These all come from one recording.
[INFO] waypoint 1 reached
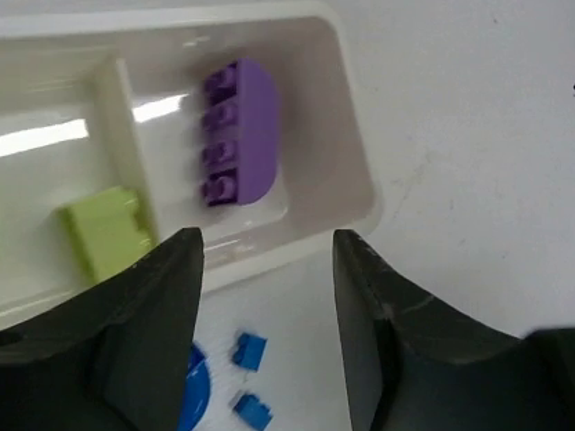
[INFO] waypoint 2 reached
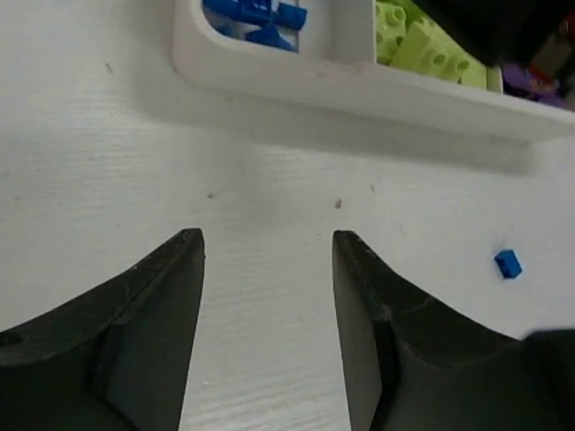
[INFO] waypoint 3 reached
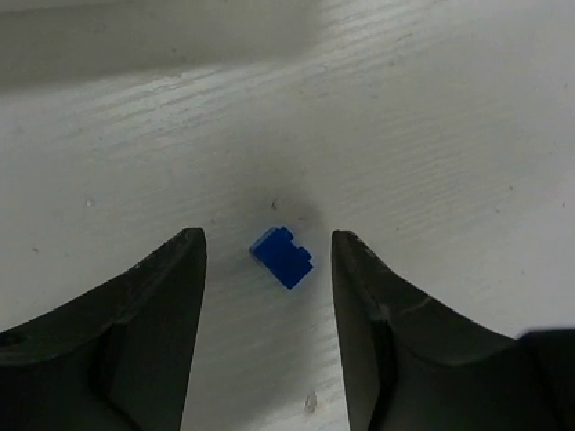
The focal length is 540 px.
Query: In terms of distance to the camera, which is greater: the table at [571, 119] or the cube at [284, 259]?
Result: the table
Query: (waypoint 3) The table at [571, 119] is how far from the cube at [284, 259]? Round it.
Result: 4 inches
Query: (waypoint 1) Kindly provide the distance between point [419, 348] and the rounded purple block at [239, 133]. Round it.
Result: 7 inches
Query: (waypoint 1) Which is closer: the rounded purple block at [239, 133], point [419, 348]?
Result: point [419, 348]
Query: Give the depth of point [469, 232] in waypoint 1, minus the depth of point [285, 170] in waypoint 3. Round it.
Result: 7 inches
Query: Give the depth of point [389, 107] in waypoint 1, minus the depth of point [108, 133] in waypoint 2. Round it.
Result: 3 inches
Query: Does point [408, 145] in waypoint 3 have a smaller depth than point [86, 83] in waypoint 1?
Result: yes
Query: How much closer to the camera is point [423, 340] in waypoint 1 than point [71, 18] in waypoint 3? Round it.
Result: 3 inches
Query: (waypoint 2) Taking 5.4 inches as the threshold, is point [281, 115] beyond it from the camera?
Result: yes
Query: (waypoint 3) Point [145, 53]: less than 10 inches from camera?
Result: yes
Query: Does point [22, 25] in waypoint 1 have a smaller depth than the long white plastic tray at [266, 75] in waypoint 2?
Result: yes
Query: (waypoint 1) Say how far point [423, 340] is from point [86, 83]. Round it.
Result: 7 inches
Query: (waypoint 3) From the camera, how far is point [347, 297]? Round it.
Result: 4 inches
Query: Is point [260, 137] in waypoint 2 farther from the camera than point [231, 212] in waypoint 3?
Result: yes
